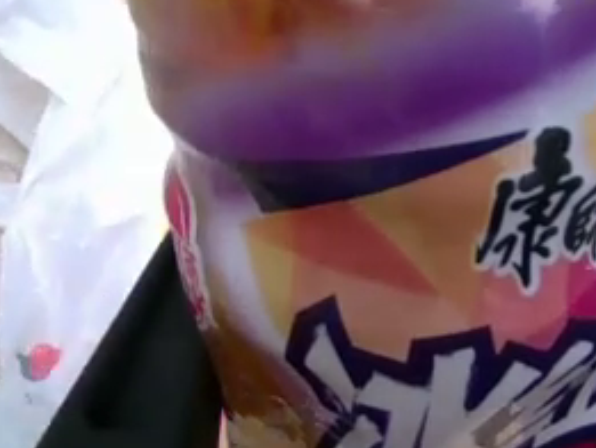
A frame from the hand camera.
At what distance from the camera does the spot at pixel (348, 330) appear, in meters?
roughly 0.072 m
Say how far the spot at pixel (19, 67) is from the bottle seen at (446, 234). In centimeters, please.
roughly 34.6 cm
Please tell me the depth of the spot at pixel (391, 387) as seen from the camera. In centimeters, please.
roughly 7.5 cm
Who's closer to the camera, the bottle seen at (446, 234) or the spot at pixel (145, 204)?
the bottle seen at (446, 234)
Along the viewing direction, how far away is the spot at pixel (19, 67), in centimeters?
roughly 37.0 cm
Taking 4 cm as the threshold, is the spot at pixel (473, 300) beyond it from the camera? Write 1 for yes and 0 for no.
1
